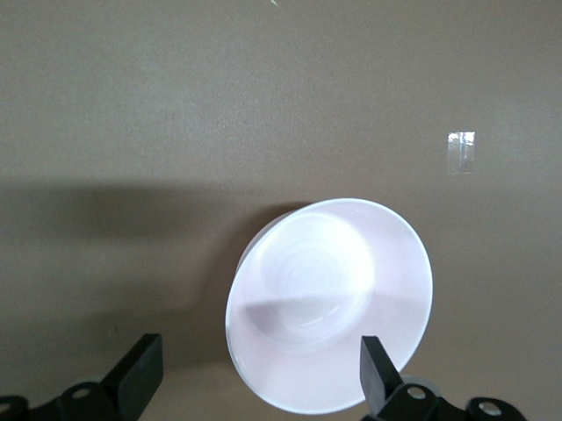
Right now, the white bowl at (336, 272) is 7.7 centimetres from the gripper tips.
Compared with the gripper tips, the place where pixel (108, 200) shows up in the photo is higher.
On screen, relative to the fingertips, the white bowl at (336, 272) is higher.
